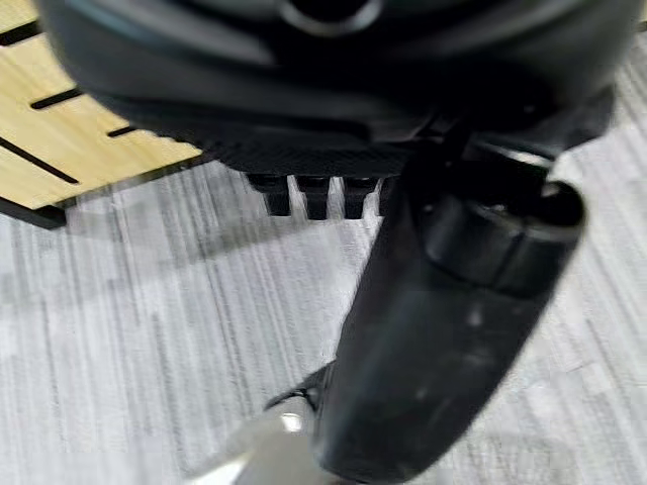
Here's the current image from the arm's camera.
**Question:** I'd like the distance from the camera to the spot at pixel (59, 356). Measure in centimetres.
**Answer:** 62.7 centimetres

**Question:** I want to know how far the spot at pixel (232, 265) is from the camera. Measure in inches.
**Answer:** 25.6 inches

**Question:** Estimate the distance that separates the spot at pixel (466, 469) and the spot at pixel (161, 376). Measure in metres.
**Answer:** 0.577 metres

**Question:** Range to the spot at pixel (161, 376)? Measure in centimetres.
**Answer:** 59.9 centimetres

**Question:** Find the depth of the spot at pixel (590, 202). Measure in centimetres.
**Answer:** 62.0 centimetres

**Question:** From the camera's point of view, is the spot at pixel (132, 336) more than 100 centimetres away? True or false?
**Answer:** false

